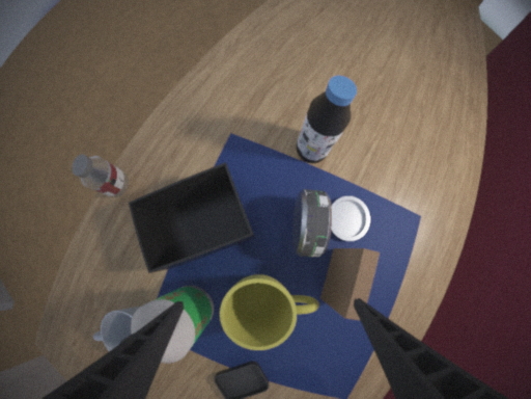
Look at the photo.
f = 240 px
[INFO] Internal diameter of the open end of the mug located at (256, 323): 0.07 m
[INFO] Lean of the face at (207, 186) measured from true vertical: 1°
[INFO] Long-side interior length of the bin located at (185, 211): 0.13 m
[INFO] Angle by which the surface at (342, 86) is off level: 0°
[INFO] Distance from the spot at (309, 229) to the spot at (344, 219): 0.11 m
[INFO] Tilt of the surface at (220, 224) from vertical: 90°
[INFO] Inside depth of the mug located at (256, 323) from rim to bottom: 0.09 m
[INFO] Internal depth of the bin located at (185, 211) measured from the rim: 0.08 m
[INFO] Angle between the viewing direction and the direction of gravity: 11°
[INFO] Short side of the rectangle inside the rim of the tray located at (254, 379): 0.05 m
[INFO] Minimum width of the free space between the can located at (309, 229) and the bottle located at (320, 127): 0.05 m
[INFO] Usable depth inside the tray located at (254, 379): 0.01 m
